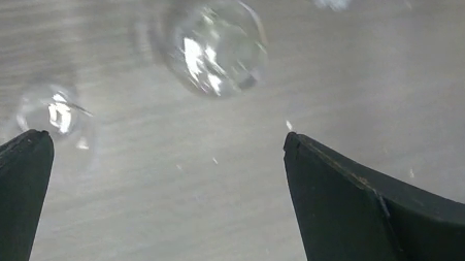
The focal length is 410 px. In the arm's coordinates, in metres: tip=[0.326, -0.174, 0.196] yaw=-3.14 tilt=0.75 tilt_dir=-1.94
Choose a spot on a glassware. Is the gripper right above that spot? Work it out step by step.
Glassware: pixel (212, 37)
Spot straight below the gripper: (94, 71)
Error right in the picture ~ 0.072 m
Error up in the picture ~ 0.029 m
Picture right, in the arm's axes = (cos(yaw), sin(yaw)) = (cos(-3.14), sin(-3.14)) = (-1.000, -0.002)
Picture up, in the arm's axes = (-sin(yaw), cos(yaw)) = (0.002, -1.000)
Move = error right * picture right + error up * picture up = 0.072 * (-1.000, -0.002) + 0.029 * (0.002, -1.000) = (-0.072, -0.029) m
Goal = tip + move = (0.326, -0.174) + (-0.072, -0.029) = (0.254, -0.203) m
Length of the move = sqrt((-0.072)**2 + (-0.029)**2) = 0.078 m
Lined up (within 0.02 m)? 0.078 >= 0.02, so no
